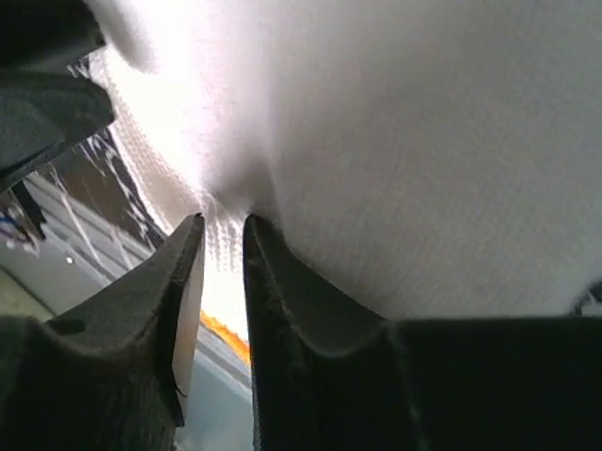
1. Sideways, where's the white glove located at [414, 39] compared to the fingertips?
With respect to the gripper tips, the lateral displacement of the white glove located at [414, 39] is 1.3in right.
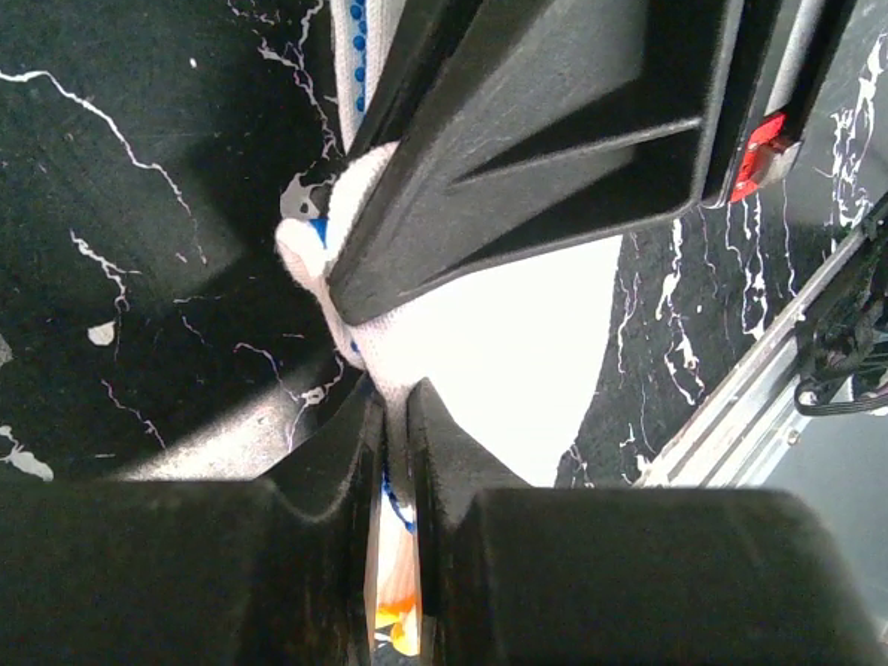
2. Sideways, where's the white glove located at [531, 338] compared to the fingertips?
With respect to the gripper tips, the lateral displacement of the white glove located at [531, 338] is 1.7in right.
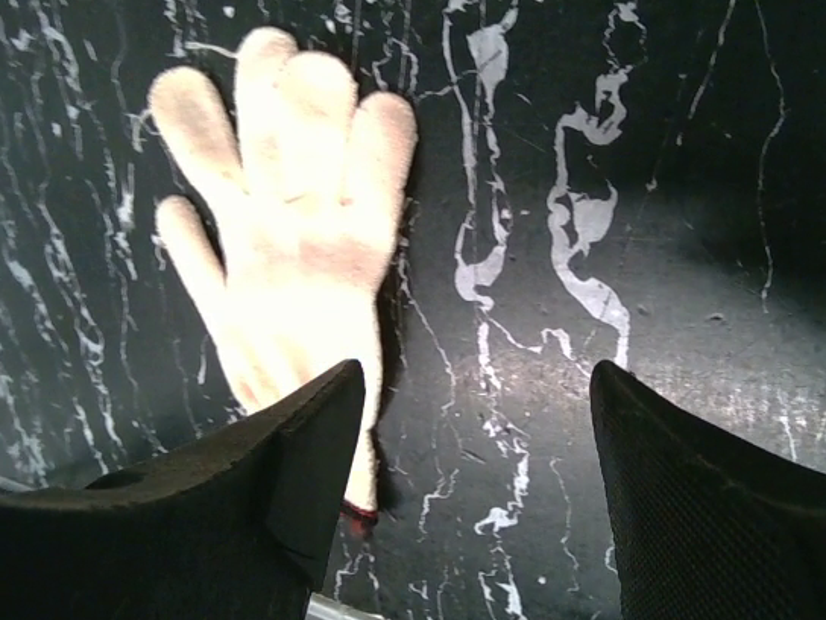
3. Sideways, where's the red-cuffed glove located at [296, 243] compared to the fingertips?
With respect to the gripper tips, the lateral displacement of the red-cuffed glove located at [296, 243] is 2.9in left.
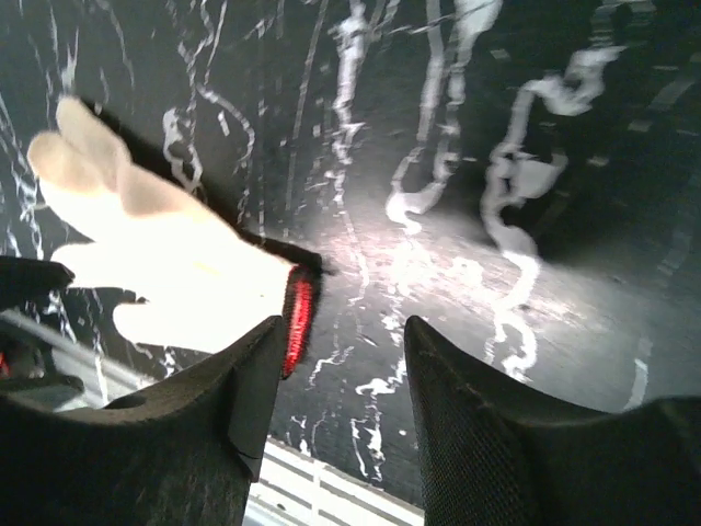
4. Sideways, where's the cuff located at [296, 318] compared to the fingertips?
With respect to the gripper tips, the lateral displacement of the cuff located at [296, 318] is 1.0in left.
